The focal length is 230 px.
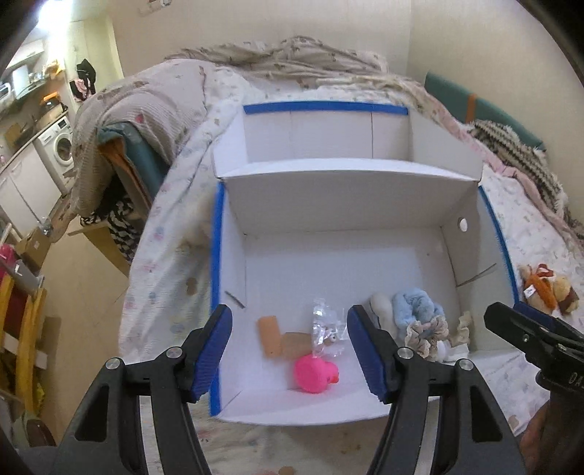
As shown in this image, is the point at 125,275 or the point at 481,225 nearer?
the point at 481,225

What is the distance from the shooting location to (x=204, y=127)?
1.674 feet

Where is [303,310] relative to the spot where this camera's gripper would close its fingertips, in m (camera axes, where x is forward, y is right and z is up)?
(0.153, 0.018, -0.044)

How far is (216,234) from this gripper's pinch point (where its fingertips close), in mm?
106

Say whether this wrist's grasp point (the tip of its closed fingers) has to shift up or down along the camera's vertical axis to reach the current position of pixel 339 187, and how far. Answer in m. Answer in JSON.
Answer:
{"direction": "up", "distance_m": 0.103}

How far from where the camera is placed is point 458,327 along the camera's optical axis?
0.237 m

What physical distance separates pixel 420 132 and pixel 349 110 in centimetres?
15.1

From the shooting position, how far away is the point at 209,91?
695 mm

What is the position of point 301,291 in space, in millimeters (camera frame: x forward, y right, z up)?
(294, 16, -56)

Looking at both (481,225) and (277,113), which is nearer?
(481,225)

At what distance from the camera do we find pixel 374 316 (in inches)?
10.16

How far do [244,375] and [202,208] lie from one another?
239mm

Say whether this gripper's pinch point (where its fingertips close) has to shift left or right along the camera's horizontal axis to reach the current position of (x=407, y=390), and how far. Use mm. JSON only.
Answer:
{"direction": "right", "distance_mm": 38}

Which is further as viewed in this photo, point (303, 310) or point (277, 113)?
point (277, 113)

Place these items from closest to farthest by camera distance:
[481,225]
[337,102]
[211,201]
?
[481,225], [211,201], [337,102]

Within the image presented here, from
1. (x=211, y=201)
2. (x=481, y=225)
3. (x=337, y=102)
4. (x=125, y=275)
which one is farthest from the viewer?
(x=125, y=275)

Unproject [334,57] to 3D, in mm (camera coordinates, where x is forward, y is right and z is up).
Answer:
(919, 257, 1092)

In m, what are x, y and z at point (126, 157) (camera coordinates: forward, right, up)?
(0.341, -0.331, 0.186)

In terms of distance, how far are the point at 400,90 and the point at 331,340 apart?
1.080 m

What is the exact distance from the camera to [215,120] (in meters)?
0.540

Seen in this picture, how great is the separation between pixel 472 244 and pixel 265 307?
0.311 meters

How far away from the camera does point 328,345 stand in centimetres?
25.8

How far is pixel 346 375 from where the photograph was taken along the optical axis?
0.241 m

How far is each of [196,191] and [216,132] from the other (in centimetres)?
22.0

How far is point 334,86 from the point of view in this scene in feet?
2.794

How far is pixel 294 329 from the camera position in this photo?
27.3 cm

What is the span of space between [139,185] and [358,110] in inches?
19.36
